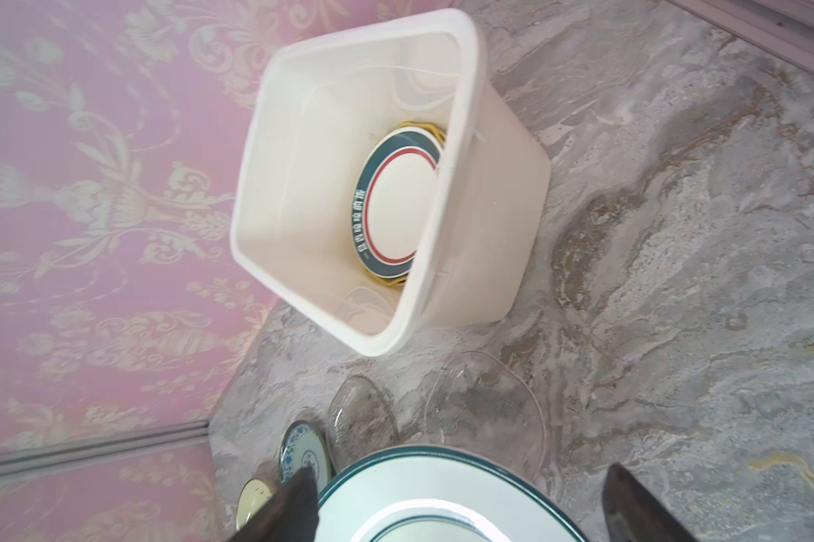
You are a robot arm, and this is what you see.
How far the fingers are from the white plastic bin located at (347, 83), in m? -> roughly 0.423 m
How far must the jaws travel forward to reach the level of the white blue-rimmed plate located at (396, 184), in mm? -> 411 mm.
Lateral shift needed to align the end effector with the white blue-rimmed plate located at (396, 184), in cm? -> Something like 7.5 cm to the left.
